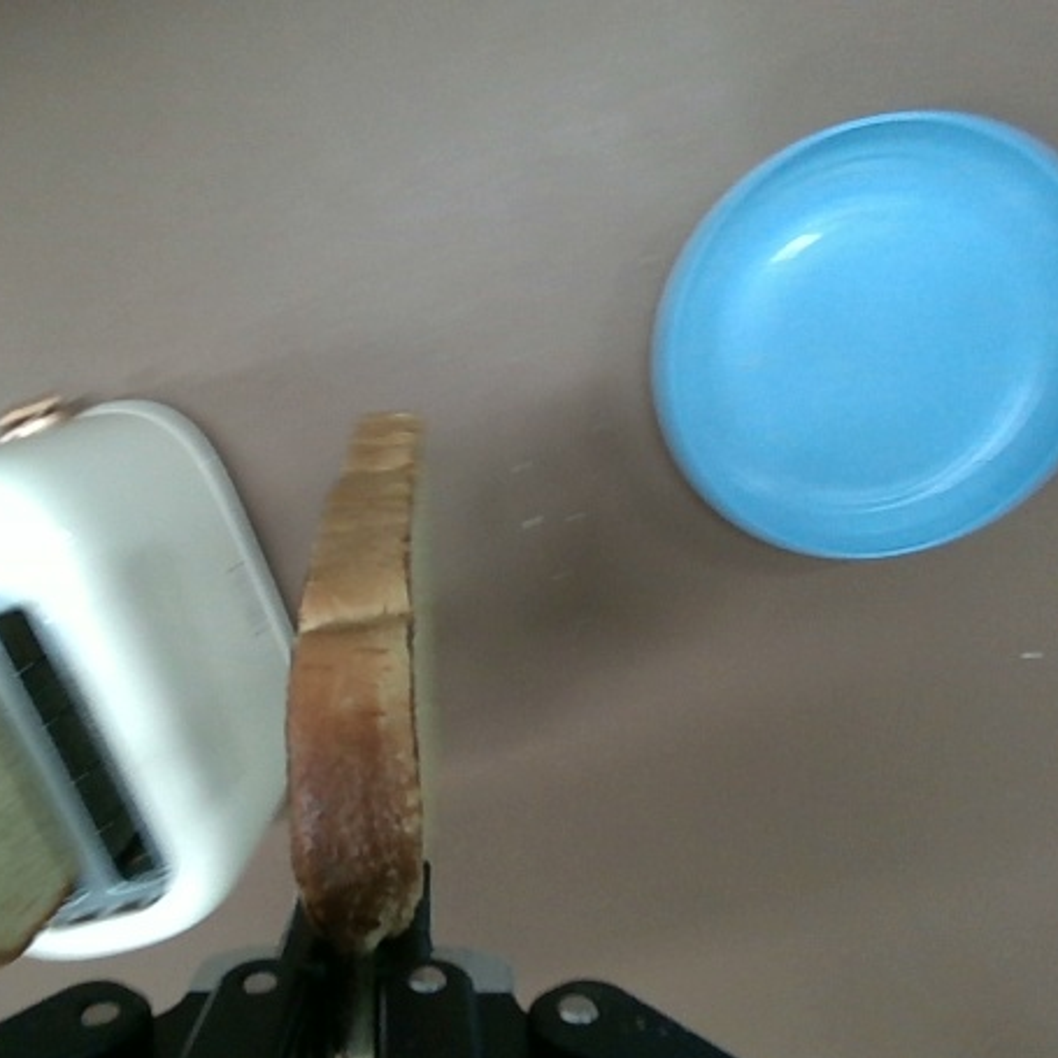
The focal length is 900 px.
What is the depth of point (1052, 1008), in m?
0.528
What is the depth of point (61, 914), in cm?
39.1
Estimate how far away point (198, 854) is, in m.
0.372
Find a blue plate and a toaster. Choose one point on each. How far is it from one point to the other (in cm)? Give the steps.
Blue plate: at (891, 319), depth ≈ 41.8 cm
Toaster: at (80, 559), depth ≈ 34.2 cm
Difference in the image plane ≈ 36.7 cm
Depth difference = 41.8 - 34.2 = 7.6 cm
Total distance = sqrt(difference in the image plane^2 + depth difference^2) = sqrt(36.7^2 + 7.6^2) = 37.5 cm
